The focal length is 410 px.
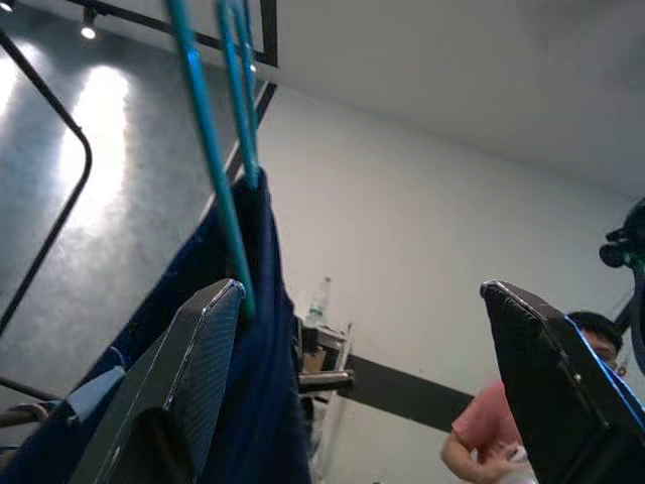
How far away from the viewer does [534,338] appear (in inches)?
3.19

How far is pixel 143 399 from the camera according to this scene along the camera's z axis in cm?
6.5

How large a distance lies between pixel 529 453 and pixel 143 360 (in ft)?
0.26

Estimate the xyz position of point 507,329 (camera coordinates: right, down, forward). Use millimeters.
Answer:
(43, 20, 92)

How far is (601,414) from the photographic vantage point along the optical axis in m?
0.06

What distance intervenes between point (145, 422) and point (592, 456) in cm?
7.2

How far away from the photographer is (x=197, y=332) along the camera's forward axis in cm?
7.7

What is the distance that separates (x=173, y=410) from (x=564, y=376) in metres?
0.07

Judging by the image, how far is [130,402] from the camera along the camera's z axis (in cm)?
6.5

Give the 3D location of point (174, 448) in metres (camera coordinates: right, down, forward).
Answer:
(-0.024, 0.034, 0.067)

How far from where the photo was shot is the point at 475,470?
98.8 cm

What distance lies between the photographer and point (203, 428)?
7.7 cm

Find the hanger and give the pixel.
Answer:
(206, 141)

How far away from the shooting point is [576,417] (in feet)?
0.22
